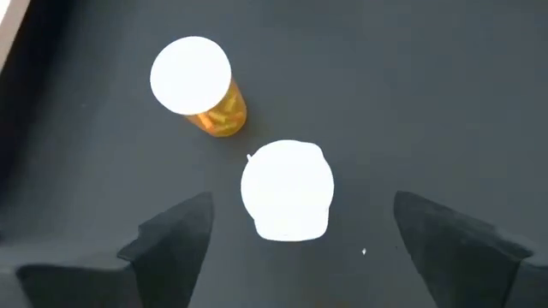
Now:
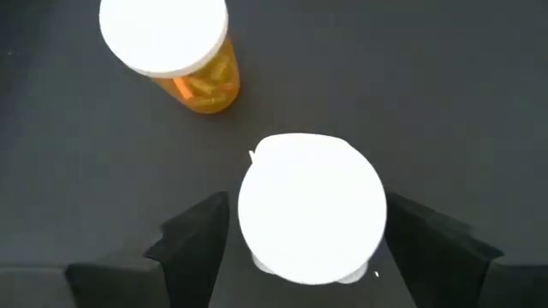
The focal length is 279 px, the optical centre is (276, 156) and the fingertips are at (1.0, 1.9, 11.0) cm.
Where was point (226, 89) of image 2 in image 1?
[236, 117]
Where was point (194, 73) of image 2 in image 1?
[212, 108]
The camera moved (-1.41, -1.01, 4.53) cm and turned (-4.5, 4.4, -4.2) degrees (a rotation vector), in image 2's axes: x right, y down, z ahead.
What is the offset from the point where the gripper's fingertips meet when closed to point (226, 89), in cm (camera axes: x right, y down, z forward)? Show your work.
Same point in image 1: (236, 117)
Lens distortion: small
Without the rotation = (236, 117) rotated by (4.5, -4.4, 4.2) degrees = (217, 90)
Disparity in x = 217 - 226 = -9 px, too small to triangulate
Estimated depth ~ 14.7 cm
Right of the camera = (x - centre x) * depth / focal length = (226 - 276) * 14.7 / 279 = -2.6 cm
Down from the camera = (y - centre y) * depth / focal length = (89 - 156) * 14.7 / 279 = -3.5 cm
From the fingertips = (right, down, depth) - fingertips = (-2.6, -3.5, 14.7) - (1.0, 1.9, 11.0) = (-3.6, -5.4, 3.7) cm
Would closing now pinch that exact spot? no
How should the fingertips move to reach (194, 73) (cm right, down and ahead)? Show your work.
Same point in image 1: (212, 108)
Lens distortion: small
Without the rotation = (212, 108) rotated by (4.5, -4.4, 4.2) degrees = (192, 78)
Disparity in y = 78 - 73 = 5 px, too small to triangulate
Estimated depth ~ 11.1 cm
Right of the camera = (x - centre x) * depth / focal length = (194 - 276) * 11.1 / 279 = -3.3 cm
Down from the camera = (y - centre y) * depth / focal length = (73 - 156) * 11.1 / 279 = -3.3 cm
From the fingertips = (right, down, depth) - fingertips = (-3.3, -3.3, 11.1) - (1.0, 1.9, 11.0) = (-4.3, -5.2, 0.1) cm
Would closing now pinch that exact spot? no
